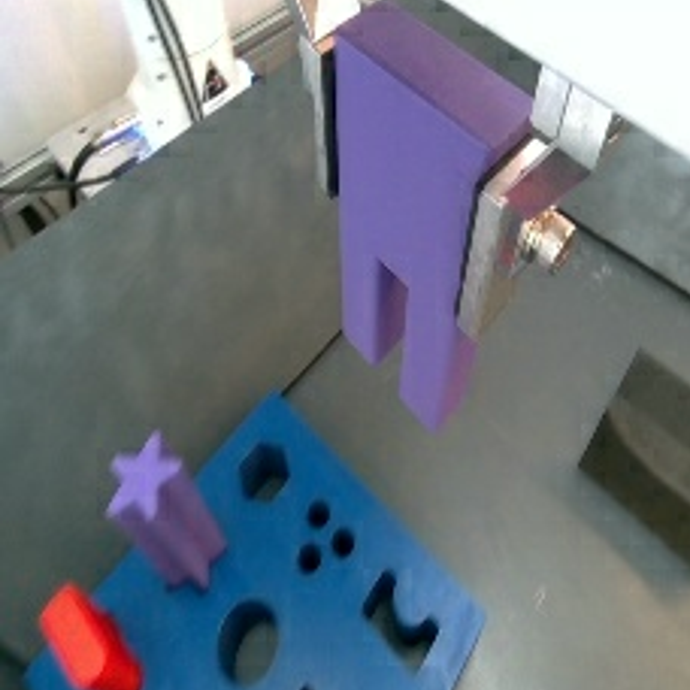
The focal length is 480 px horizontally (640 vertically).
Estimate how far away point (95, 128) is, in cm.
70.1
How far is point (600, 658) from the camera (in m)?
0.366
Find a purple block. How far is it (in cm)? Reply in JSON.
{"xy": [158, 503], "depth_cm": 27.9}
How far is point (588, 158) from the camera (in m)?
0.096
